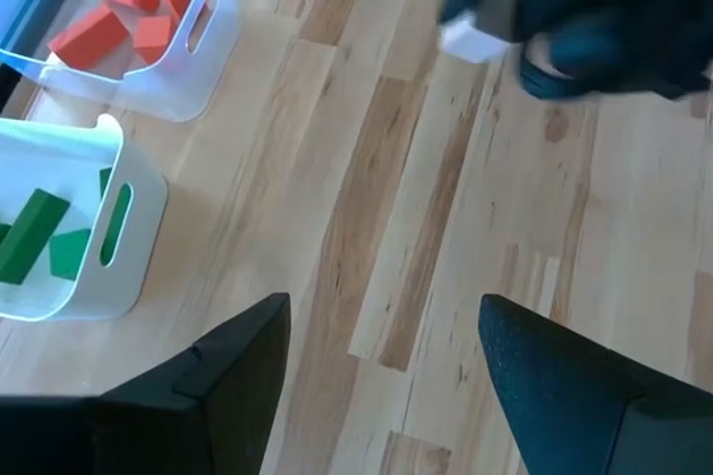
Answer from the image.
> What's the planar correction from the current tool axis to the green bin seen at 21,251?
0.268 meters to the left; 0.064 meters down
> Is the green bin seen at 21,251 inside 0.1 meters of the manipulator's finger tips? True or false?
false
